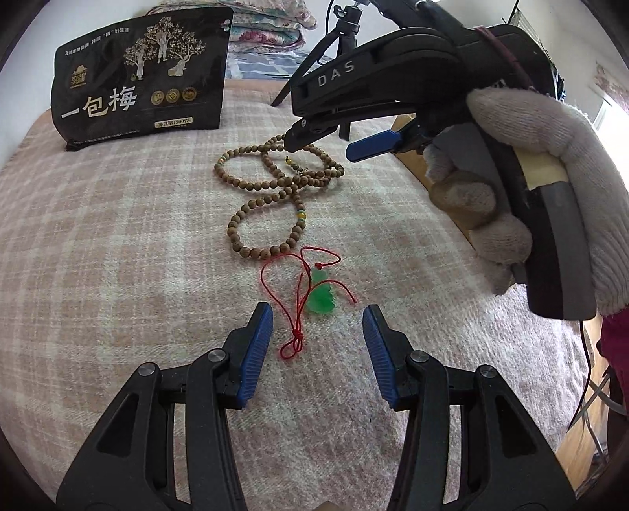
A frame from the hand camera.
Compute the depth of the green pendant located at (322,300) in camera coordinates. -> 14.2 cm
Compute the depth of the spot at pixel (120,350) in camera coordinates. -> 9.1 cm
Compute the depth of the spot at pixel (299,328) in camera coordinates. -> 12.4 cm
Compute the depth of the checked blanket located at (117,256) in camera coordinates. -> 12.2 cm
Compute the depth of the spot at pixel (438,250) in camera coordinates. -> 20.3 cm
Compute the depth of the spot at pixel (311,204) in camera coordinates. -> 19.7 cm
